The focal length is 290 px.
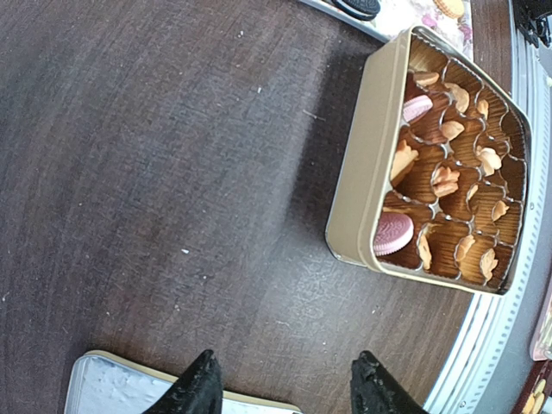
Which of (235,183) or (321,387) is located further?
(321,387)

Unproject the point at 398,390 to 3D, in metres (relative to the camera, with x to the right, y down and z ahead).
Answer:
(0.031, 0.047, 0.065)

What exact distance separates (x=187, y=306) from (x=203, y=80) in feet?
0.502

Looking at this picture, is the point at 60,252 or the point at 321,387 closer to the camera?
the point at 60,252

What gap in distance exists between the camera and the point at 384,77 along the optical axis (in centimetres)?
18.1

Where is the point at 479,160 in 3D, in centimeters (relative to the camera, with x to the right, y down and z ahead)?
(15.1, -4.3, 18.7)

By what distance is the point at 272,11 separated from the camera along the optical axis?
7.47 inches

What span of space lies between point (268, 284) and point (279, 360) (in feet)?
0.207

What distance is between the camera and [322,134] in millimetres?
205

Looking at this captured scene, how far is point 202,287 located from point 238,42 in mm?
175

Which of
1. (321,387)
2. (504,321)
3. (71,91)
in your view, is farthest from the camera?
(504,321)

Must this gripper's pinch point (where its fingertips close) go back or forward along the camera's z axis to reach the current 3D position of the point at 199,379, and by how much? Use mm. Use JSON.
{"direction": "back", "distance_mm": 21}

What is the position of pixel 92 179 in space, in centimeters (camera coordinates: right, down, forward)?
(-12.4, -2.3, 16.0)

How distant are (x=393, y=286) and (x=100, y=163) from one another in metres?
0.242

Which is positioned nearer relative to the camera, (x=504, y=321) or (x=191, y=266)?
(x=191, y=266)

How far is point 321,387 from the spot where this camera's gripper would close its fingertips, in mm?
153

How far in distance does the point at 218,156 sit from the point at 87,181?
90 millimetres

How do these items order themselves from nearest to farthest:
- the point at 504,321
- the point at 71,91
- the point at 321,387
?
the point at 71,91 < the point at 321,387 < the point at 504,321

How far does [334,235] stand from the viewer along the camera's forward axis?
19.6cm

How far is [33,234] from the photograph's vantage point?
14.7 cm

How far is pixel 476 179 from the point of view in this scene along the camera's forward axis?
0.610ft

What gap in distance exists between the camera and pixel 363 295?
0.220 metres

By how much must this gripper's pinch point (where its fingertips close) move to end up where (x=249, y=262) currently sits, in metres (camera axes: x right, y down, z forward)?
(-0.024, -0.022, 0.100)

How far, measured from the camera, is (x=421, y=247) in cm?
18.7

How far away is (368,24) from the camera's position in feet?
0.674

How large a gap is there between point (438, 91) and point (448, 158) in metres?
0.049

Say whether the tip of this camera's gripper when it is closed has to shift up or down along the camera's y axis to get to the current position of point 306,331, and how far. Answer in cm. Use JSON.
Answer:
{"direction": "down", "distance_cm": 3.4}
